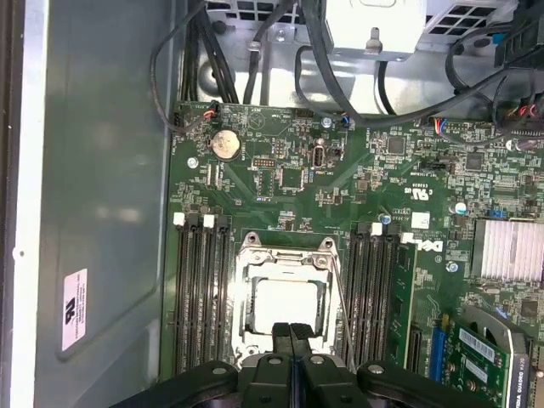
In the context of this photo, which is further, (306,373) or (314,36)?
(314,36)

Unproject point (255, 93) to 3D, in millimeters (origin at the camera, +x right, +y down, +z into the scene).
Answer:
(-12, -90, 261)

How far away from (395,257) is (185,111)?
0.610ft

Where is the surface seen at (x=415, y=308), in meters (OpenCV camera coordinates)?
(0.109, 0.075, 0.253)

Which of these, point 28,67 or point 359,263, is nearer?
point 28,67

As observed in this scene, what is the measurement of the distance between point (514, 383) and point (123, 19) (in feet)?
0.917

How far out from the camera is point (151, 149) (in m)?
0.217

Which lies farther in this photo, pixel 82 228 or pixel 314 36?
pixel 314 36

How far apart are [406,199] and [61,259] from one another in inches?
8.64

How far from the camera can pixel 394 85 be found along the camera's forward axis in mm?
257

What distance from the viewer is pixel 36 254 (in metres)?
0.098

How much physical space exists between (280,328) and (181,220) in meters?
0.114

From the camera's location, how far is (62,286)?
13.0 centimetres

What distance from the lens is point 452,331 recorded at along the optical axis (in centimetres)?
23.3

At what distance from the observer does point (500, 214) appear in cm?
24.7

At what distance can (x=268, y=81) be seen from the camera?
0.260m

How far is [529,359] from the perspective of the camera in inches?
7.19

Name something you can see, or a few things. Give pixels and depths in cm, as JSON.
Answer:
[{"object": "green motherboard", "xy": [340, 195], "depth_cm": 24.9}, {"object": "finned heatsink", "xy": [510, 249], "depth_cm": 24.2}, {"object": "cpu", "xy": [285, 304], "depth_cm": 24.4}, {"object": "socket", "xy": [246, 255], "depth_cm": 24.9}]
